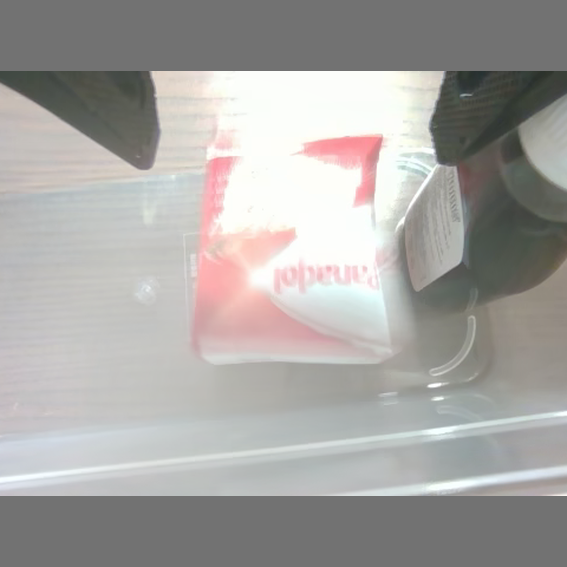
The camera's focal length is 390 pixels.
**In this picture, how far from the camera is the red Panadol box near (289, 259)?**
about 12.6 cm

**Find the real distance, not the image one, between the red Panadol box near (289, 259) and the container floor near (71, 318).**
about 11.2 cm

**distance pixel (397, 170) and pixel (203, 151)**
about 9.3 cm

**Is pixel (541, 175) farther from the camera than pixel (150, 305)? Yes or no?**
no

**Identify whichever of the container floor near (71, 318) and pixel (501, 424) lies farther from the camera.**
the container floor near (71, 318)

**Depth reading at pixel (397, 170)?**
about 17.7 cm

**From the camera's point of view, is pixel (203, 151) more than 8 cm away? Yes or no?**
yes

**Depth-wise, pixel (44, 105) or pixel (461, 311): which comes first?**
pixel (44, 105)

